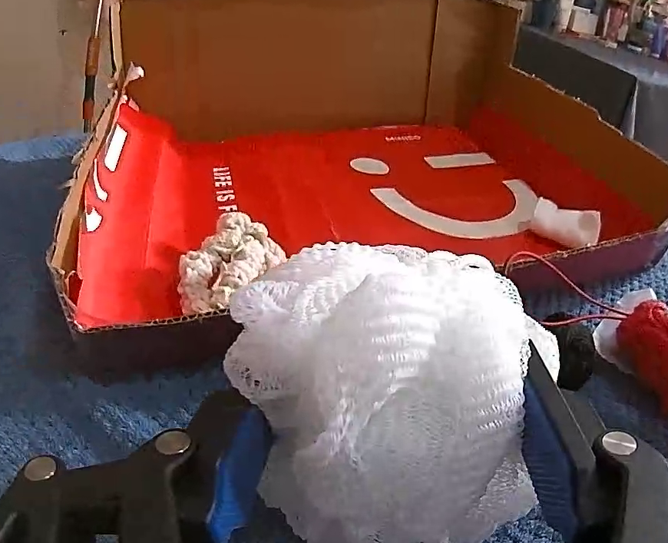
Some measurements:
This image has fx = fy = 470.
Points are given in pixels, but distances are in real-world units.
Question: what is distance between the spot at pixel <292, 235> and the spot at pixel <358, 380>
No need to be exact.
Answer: 21 centimeters

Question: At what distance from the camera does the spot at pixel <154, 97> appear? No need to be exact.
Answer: 36 centimeters

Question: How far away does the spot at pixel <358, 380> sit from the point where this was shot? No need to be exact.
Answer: 8 centimeters

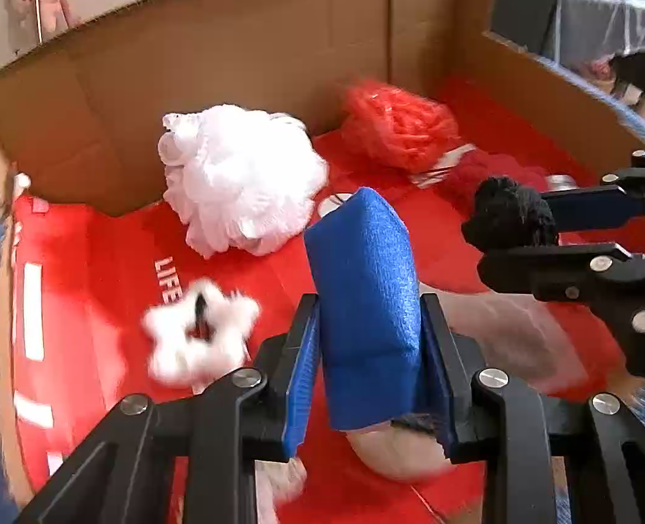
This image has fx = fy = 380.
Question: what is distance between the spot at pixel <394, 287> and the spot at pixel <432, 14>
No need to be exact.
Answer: 24 centimeters

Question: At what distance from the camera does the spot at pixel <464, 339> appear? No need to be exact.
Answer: 9 centimeters

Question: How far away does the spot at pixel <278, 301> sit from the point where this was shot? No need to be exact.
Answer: 20 centimeters

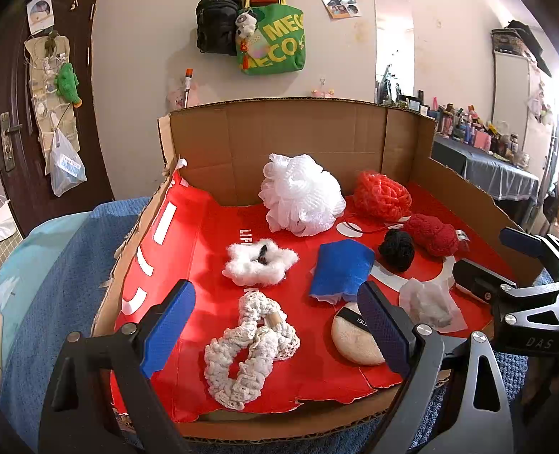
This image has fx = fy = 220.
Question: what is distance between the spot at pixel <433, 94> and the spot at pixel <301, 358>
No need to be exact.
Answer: 168 centimeters

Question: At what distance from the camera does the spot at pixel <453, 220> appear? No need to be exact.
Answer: 23 centimeters

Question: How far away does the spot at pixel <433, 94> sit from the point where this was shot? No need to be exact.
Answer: 102 centimeters

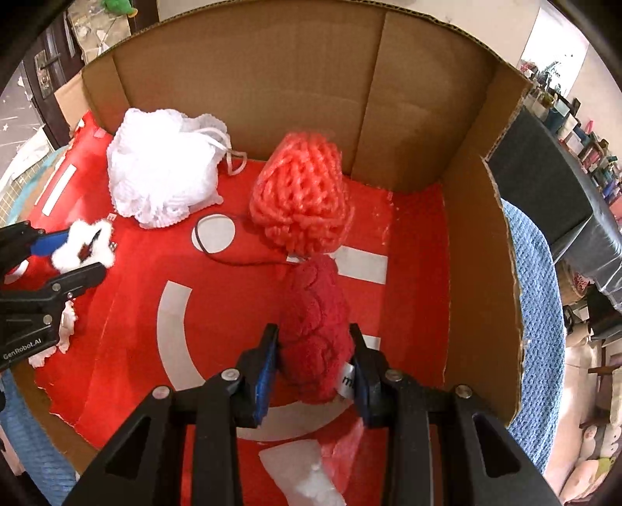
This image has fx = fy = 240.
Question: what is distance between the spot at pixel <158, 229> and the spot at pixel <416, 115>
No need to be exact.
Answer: 19 centimeters

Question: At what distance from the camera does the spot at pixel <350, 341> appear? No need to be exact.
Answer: 10 centimeters

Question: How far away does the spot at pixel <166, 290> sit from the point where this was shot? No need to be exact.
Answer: 13 centimeters

